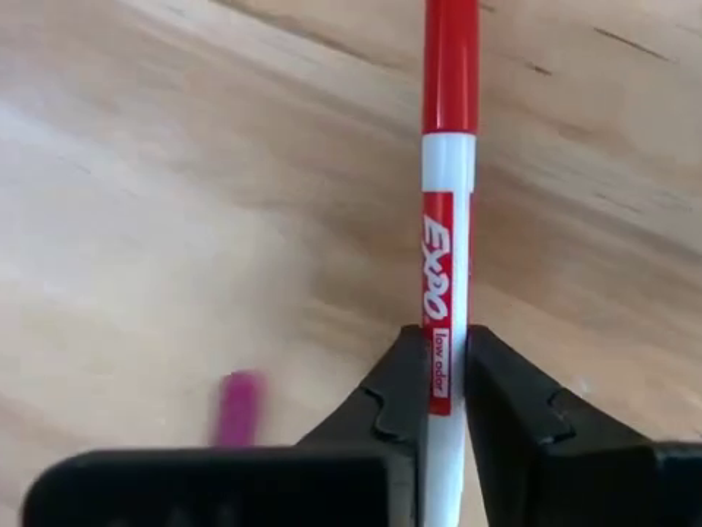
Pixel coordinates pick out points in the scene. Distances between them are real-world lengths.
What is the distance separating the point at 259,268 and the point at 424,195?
0.051 m

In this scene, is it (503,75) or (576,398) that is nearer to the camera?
(576,398)

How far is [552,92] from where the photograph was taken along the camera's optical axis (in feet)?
0.359

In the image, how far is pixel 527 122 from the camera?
111 mm

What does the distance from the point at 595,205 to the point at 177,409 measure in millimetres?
123

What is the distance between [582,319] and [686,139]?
50mm

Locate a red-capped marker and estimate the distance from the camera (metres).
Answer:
(442, 220), 0.096 metres

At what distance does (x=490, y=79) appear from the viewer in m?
0.112

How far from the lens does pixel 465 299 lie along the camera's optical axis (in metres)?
0.098

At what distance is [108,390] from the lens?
139 millimetres

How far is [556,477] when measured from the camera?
0.052 metres

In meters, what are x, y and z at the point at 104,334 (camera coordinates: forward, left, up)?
(0.138, 0.067, -0.019)

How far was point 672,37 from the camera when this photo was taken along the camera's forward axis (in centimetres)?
10.3

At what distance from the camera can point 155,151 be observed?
129 mm

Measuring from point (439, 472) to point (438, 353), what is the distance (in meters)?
0.026

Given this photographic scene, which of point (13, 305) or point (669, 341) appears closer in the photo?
point (669, 341)

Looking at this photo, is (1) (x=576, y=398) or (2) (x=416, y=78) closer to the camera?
(1) (x=576, y=398)

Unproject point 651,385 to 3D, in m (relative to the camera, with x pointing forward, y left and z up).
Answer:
(0.113, -0.077, -0.031)
